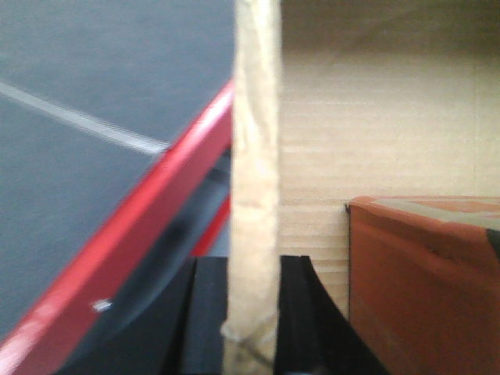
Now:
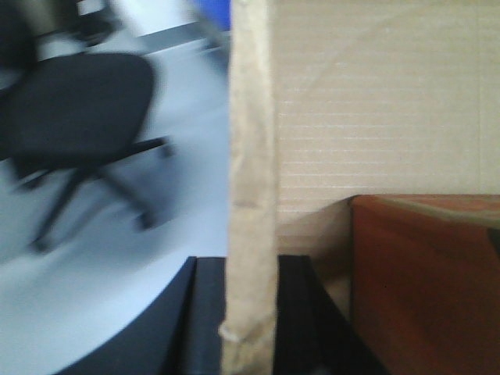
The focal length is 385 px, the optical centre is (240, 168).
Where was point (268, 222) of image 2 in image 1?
[270, 223]
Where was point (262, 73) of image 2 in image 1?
[266, 74]
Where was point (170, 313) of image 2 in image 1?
on the gripper
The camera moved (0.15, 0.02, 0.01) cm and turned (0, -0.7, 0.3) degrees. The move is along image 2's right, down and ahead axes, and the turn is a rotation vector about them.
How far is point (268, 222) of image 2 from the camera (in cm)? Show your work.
Same point in image 1: (270, 223)
Lens distortion: small
Without the rotation = (270, 223) rotated by (0, 0.7, -0.3) degrees = (275, 223)
Disparity in x = 275 - 268 = 7 px, too small to triangulate
Estimated depth ~ 7.8 cm
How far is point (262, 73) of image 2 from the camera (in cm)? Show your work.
Same point in image 1: (266, 74)
Lens distortion: small
Without the rotation = (266, 74) rotated by (0, 0.7, -0.3) degrees = (270, 74)
Disparity in x = 270 - 262 = 8 px, too small to triangulate
Estimated depth ~ 8.0 cm
